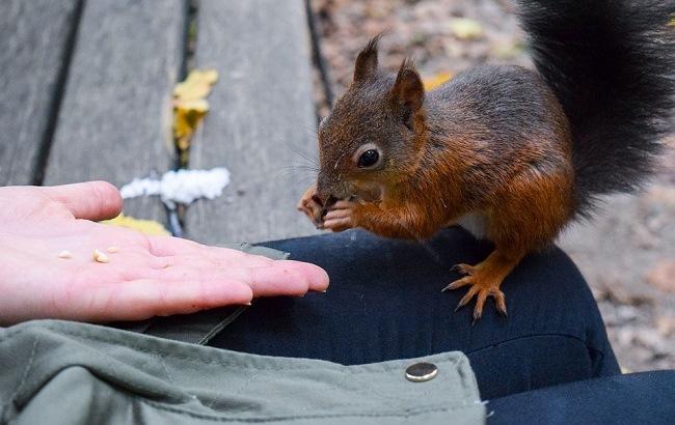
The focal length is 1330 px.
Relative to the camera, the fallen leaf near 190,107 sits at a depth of 800mm.
